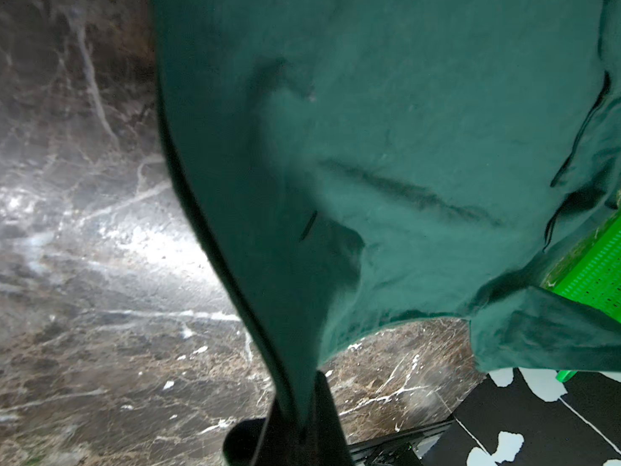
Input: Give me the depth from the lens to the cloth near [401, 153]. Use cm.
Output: 17.0 cm
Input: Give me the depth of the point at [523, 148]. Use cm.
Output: 23.8 cm
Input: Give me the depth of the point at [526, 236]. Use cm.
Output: 34.3 cm
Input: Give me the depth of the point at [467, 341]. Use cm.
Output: 47.1 cm
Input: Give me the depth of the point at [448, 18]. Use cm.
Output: 14.2 cm
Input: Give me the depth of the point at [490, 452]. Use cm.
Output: 75.7 cm
